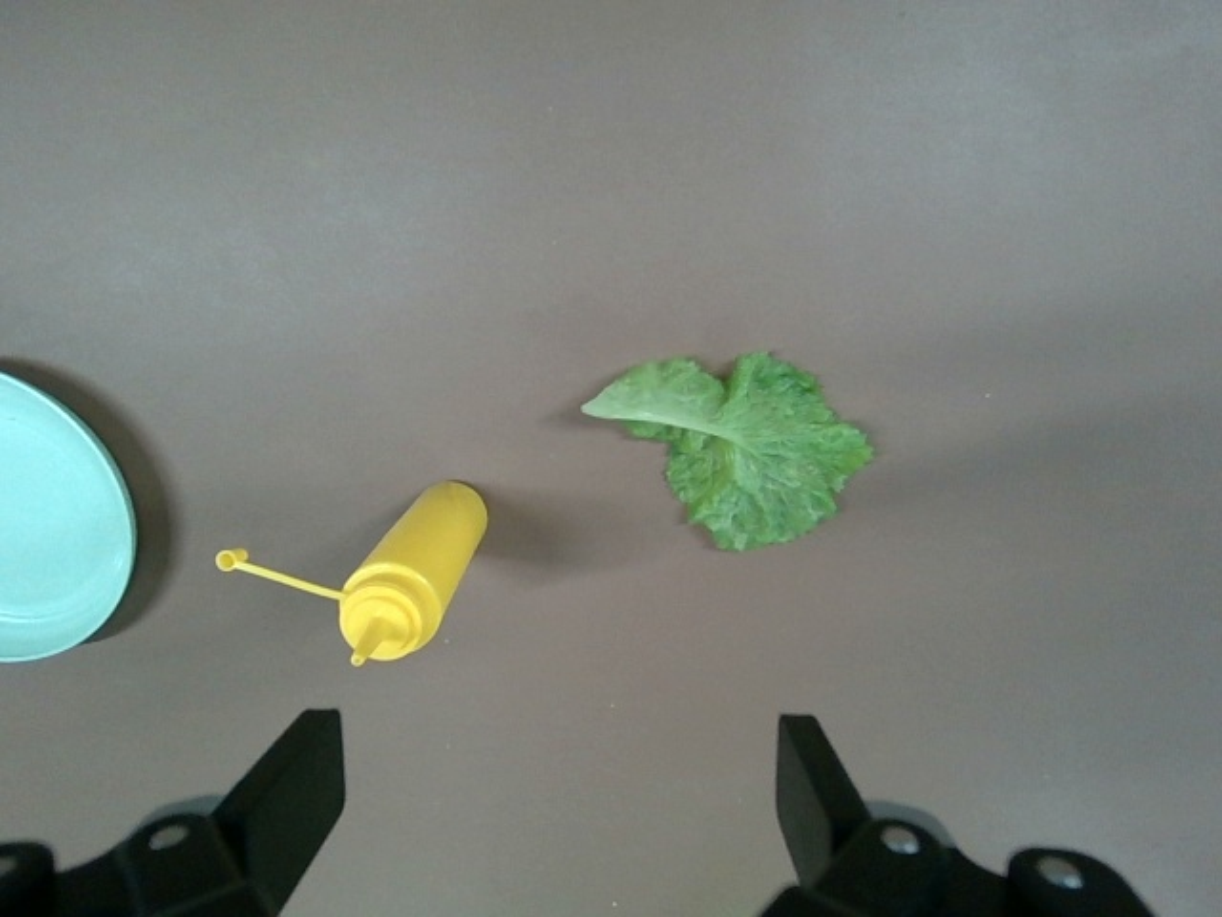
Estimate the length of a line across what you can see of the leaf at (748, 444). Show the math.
Physical size ≈ 13.9 cm
Edge pixels: (667, 361), (822, 519)
Apparent size = √((822 − 667)² + (519 − 361)²) = 221 px
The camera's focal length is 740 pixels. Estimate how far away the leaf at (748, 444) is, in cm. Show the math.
Distance = focal length × physical size ÷ apparent size = 740 × 13.9 ÷ 221 = 46.5 cm
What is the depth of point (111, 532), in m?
0.472
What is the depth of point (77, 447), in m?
0.457
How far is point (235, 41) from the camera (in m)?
0.407
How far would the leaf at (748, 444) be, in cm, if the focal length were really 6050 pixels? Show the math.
Distance = focal length × physical size ÷ apparent size = 6050 × 13.9 ÷ 221 = 380.5 cm
